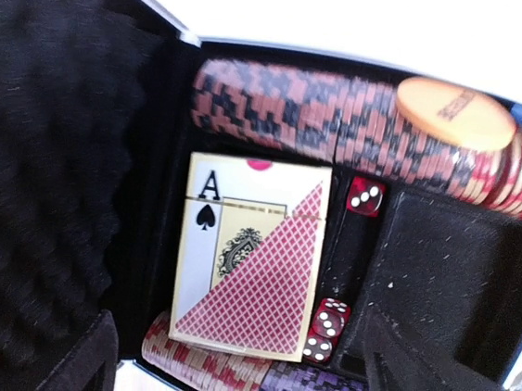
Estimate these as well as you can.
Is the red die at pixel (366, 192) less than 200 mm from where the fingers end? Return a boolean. True
